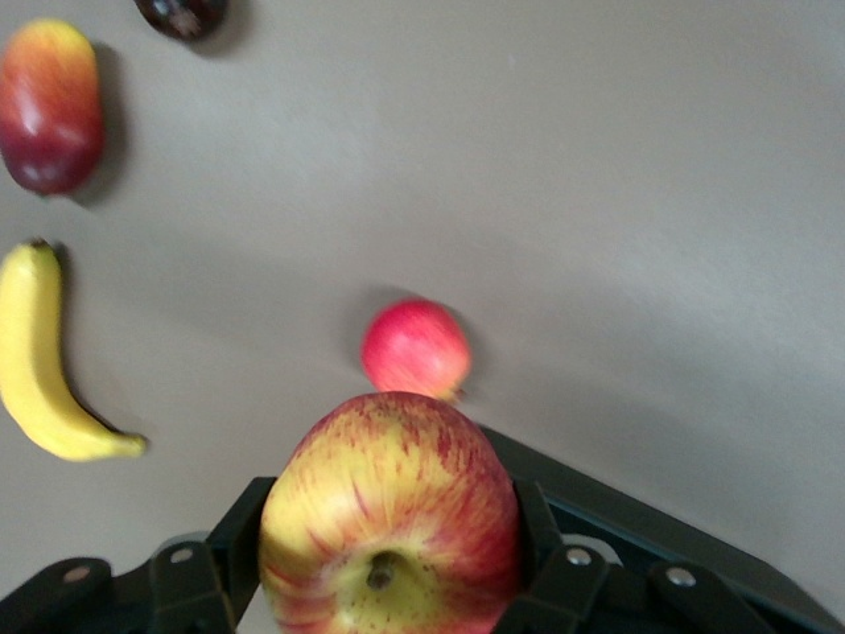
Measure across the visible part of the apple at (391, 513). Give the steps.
True span ≈ 6.4 cm
Endpoints: (263, 513), (518, 513)
Span in pixels = 518 − 263 = 255 px
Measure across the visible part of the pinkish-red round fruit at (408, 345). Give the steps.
True span ≈ 7.7 cm
Endpoints: (364, 338), (471, 355)
Span in pixels = √((471 − 364)² + (355 − 338)²) = 108 px
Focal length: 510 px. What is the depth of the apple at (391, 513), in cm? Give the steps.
Depth = focal length × true span ÷ span in pixels = 510 × 6.4 ÷ 255 = 12.8 cm
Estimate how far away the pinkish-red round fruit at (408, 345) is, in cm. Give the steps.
Depth = focal length × true span ÷ span in pixels = 510 × 7.7 ÷ 108 = 36.4 cm
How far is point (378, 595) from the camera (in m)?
0.124
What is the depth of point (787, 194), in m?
0.377
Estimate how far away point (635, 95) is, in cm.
37.1
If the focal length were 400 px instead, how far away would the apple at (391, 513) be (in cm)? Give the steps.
Depth = focal length × true span ÷ span in pixels = 400 × 6.4 ÷ 255 = 10.0 cm
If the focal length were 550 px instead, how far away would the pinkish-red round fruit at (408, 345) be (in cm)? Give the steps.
Depth = focal length × true span ÷ span in pixels = 550 × 7.7 ÷ 108 = 39.2 cm
